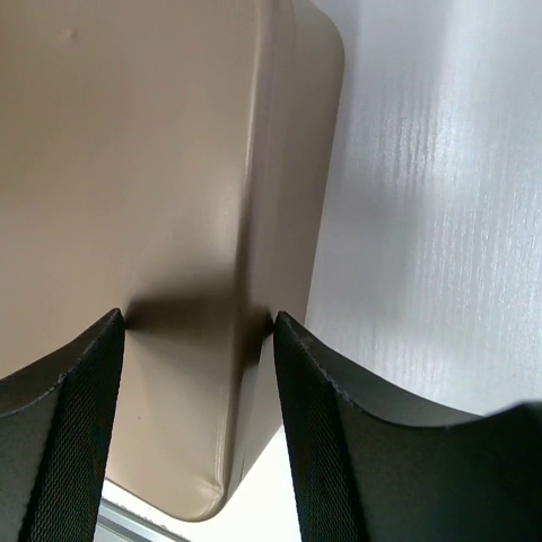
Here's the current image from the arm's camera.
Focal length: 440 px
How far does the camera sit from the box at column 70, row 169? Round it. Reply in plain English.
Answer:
About 6 inches.
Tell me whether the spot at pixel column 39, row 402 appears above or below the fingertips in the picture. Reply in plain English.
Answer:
In the picture, the spot at pixel column 39, row 402 is below the fingertips.
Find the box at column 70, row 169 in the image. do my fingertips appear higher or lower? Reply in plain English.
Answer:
In the image, the fingertips appear lower than the box at column 70, row 169.
